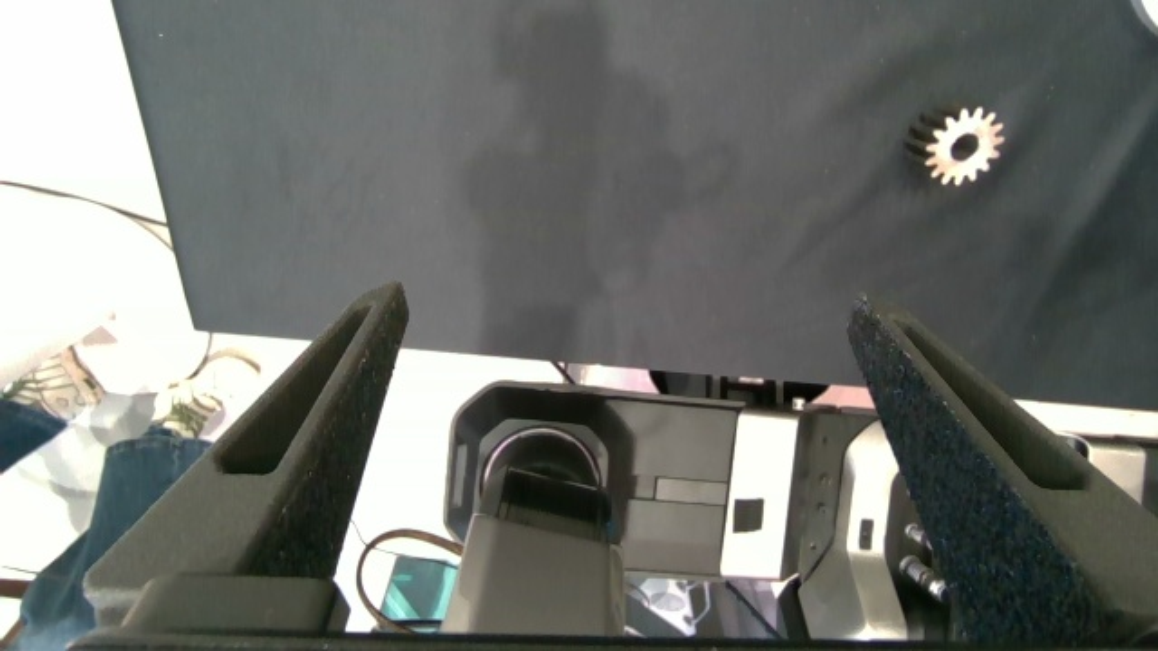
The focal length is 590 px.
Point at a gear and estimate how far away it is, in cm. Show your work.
Pixel: (954, 138)
Edges: (952, 111), (959, 185)
Size in pixels = sqrt((959 - 952)^2 + (185 - 111)^2) = 74 px
Actual size: about 4.1 cm
Distance from the camera = focal length * actual size / size in pixels = 590 * 4.1 / 74 = 32.7 cm
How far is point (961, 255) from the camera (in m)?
0.376
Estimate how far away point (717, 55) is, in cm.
32.2
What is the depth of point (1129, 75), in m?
0.326
